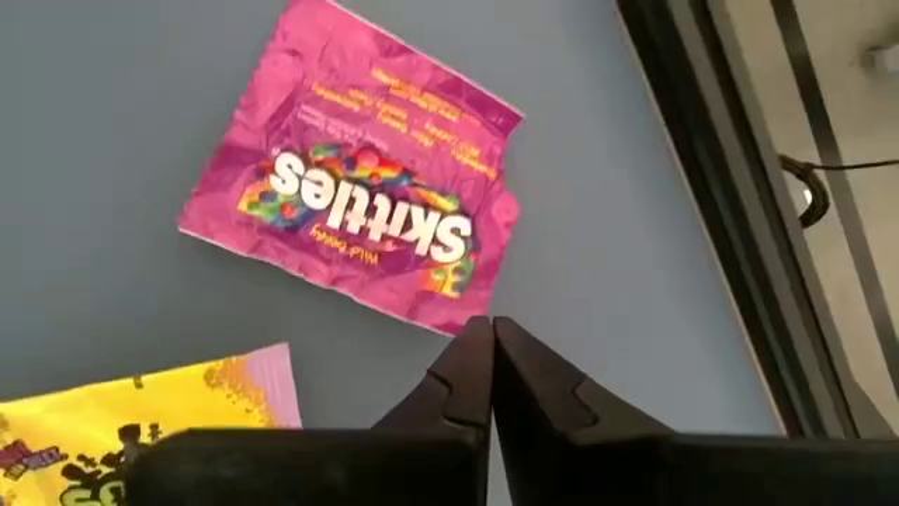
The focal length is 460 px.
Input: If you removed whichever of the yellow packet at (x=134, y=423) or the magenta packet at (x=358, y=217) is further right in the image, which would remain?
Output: the yellow packet
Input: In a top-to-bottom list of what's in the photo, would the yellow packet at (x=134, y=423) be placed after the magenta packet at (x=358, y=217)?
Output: yes
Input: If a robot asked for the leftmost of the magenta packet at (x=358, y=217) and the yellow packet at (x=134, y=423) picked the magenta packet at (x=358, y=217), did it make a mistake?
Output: yes
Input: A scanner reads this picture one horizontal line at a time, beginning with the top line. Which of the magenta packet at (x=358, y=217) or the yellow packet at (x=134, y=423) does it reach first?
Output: the magenta packet
